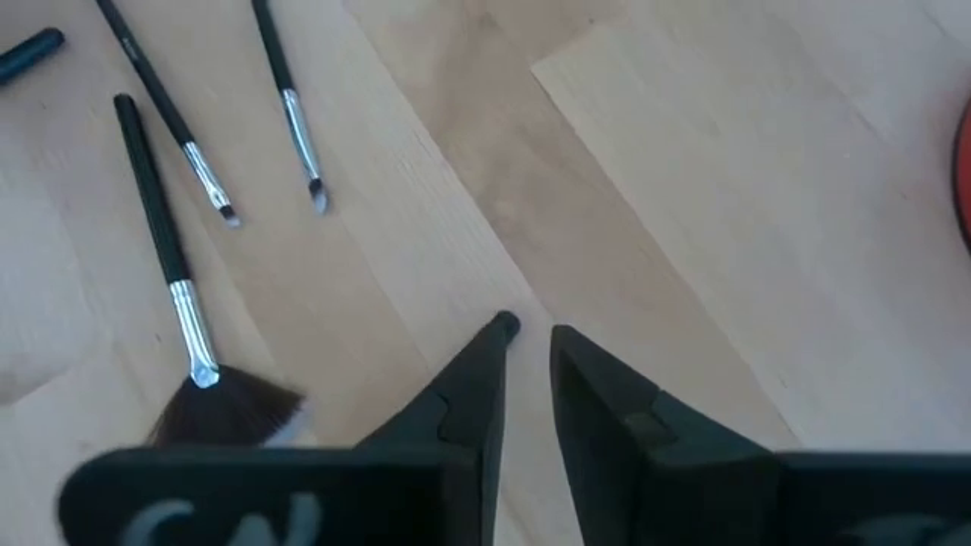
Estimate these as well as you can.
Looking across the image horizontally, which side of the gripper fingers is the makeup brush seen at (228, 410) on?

left

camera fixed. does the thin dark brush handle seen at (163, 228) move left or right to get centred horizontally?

right

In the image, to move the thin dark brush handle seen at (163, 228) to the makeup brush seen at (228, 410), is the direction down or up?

down

